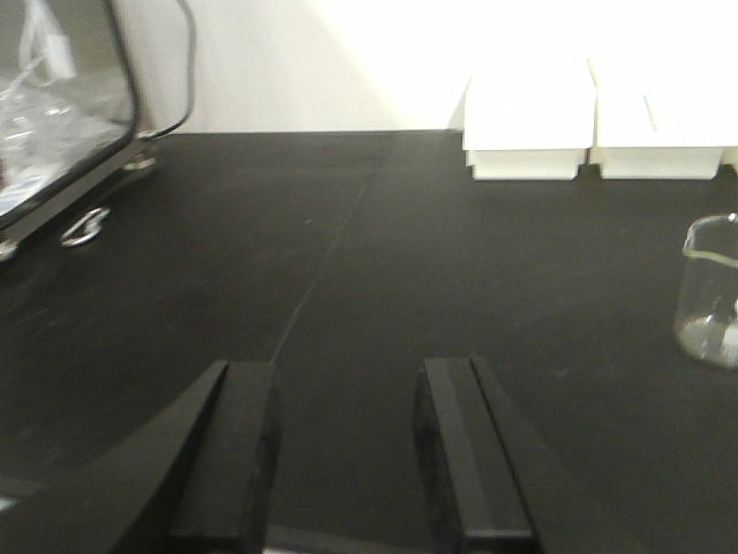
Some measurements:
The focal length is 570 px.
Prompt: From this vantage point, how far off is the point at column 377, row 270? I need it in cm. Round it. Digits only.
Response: 59

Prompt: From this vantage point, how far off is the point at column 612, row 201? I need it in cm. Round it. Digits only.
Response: 67

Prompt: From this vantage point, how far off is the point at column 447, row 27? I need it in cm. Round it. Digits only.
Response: 88

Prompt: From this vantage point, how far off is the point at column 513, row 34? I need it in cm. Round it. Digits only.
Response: 86

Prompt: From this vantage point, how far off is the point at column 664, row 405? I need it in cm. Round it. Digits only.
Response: 39

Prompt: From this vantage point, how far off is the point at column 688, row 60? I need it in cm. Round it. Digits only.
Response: 82

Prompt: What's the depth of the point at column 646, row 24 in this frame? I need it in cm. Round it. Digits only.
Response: 82

